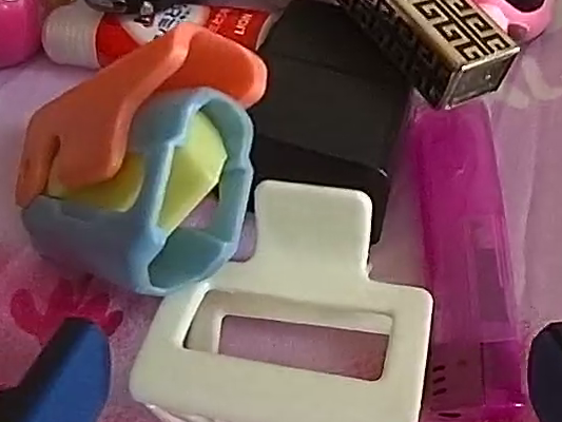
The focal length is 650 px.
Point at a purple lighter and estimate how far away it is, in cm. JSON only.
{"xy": [468, 251], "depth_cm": 13.9}
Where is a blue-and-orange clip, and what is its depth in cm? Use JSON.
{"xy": [144, 161], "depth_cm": 11.4}
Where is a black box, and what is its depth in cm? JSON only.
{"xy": [329, 109], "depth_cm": 14.3}
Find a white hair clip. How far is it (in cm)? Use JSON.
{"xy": [287, 346], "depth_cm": 13.7}
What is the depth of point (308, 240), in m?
0.126
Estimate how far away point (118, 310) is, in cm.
14.5
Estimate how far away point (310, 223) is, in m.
0.126
